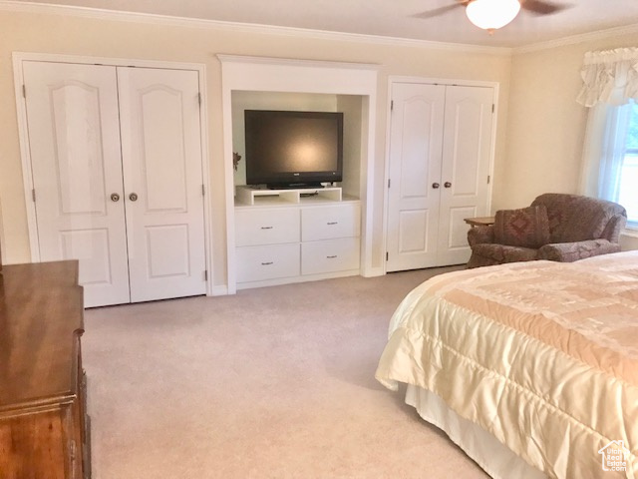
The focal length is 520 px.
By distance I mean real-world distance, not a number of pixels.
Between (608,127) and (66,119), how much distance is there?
456 cm

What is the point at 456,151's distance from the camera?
5512mm

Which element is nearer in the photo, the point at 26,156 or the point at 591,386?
the point at 591,386

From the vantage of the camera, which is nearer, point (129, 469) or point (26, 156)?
point (129, 469)

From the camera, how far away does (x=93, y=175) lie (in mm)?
4141

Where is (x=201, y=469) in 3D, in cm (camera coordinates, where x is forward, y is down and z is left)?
(223, 99, 51)

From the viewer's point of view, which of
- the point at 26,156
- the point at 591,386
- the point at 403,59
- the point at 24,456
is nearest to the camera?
the point at 24,456

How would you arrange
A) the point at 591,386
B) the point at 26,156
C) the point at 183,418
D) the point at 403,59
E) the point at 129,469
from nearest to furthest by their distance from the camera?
the point at 591,386 < the point at 129,469 < the point at 183,418 < the point at 26,156 < the point at 403,59

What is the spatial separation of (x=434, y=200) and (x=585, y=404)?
3.95 m

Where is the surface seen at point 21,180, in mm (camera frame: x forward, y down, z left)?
(3957, -454, 2279)

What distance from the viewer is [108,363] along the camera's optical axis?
328 centimetres

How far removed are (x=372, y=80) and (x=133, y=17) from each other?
7.16 feet

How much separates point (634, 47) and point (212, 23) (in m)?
3.53

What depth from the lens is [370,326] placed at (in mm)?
3934

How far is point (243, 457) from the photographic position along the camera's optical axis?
2.32 m

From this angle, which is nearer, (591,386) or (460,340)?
(591,386)

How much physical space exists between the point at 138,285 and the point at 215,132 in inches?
58.5

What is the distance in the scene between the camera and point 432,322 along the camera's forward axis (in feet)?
8.13

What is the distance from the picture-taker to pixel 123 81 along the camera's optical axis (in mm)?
4098

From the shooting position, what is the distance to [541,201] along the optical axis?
4.96 m

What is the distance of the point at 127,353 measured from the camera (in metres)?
3.44

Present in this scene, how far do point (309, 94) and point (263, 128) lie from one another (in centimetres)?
77

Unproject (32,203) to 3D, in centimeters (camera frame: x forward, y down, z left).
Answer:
(400, -28, 222)
